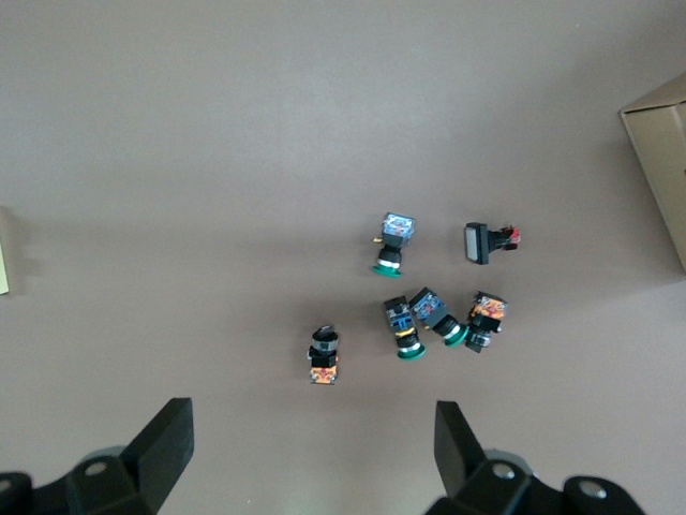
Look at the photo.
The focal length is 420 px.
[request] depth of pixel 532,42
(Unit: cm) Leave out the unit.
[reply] 48.7
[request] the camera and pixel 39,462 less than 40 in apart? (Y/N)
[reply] Y
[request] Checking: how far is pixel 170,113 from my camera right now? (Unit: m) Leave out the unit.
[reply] 0.512
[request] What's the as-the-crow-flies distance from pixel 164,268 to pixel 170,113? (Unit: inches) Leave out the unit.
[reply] 7.9
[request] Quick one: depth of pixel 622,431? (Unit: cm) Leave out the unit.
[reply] 59.1
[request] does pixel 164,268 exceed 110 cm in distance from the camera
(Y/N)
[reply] N
